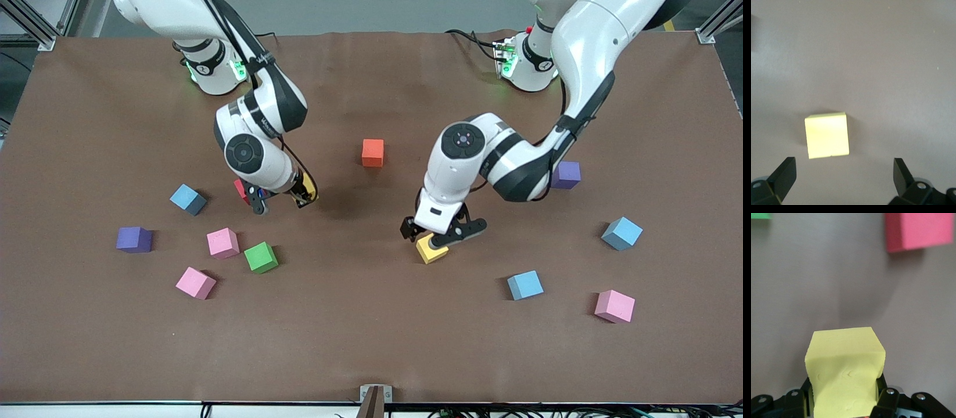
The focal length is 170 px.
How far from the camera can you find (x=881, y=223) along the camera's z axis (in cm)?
23.1

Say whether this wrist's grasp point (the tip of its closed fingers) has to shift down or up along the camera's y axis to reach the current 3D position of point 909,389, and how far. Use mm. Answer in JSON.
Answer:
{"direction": "down", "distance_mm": 88}

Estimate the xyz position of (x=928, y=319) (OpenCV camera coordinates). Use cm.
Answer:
(13.2, 0.7, 28.6)

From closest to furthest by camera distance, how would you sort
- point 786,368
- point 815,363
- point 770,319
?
point 815,363
point 770,319
point 786,368

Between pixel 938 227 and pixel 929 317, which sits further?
pixel 929 317

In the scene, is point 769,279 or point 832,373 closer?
point 832,373

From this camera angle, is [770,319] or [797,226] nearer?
[797,226]

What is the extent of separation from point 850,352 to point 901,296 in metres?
0.17

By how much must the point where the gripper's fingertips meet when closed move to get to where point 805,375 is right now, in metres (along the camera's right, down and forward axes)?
(-0.073, 0.041, 0.113)

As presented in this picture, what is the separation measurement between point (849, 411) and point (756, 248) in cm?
22.3

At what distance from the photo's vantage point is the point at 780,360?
26.3cm

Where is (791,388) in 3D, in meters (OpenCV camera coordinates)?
(-0.105, 0.123, 0.278)

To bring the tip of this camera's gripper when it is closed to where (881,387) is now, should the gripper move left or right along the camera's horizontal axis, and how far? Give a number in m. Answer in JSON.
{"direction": "right", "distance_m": 0.027}

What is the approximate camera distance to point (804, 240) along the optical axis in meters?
0.22

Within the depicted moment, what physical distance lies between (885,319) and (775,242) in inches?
7.68

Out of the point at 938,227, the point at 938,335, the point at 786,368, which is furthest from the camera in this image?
the point at 938,335

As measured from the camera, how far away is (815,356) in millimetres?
124

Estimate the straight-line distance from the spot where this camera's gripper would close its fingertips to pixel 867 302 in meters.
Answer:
0.13

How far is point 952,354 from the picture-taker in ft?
1.04

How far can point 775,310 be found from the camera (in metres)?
0.24

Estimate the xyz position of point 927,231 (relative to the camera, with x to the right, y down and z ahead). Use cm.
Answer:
(8.5, -9.6, 18.6)

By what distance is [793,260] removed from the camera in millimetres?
227

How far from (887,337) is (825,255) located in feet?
0.54

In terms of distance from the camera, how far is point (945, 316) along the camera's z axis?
0.950 ft

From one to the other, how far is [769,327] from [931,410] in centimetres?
23.3

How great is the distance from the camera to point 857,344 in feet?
0.47

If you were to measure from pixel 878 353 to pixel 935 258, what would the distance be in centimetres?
20.9
